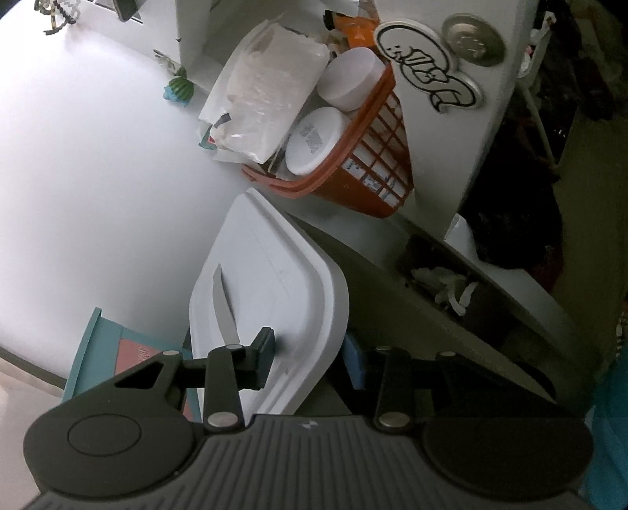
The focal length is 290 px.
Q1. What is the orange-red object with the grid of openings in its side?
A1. It is a plastic basket.

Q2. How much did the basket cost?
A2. The photo doesn't show what the basket cost.

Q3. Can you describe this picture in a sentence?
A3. A black gripper reaches into a cluttered, tilted view of a room, with a large white lid, a basket of tubs and bags, and a white wall nearby.

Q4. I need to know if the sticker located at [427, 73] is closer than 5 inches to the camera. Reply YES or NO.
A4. YES

